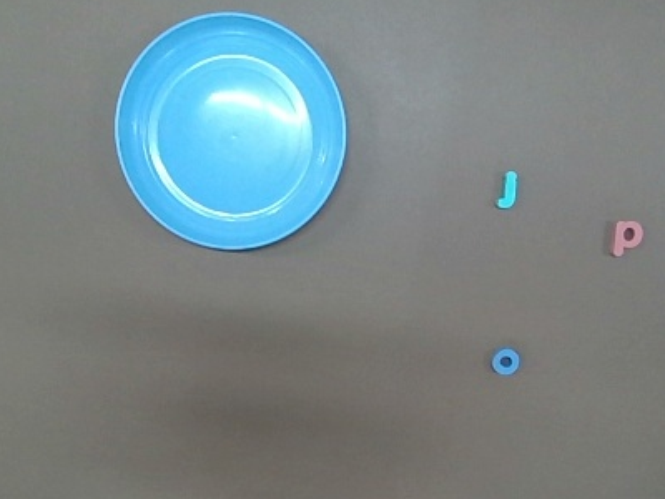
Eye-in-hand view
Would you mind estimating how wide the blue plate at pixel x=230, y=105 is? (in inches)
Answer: It measures about 7.7 in.
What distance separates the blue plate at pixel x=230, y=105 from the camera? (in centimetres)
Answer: 56.4 cm.
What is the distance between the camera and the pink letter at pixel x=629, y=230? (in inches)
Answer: About 23.1 in.
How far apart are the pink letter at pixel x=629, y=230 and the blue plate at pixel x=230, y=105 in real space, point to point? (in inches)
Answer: About 14.9 in.
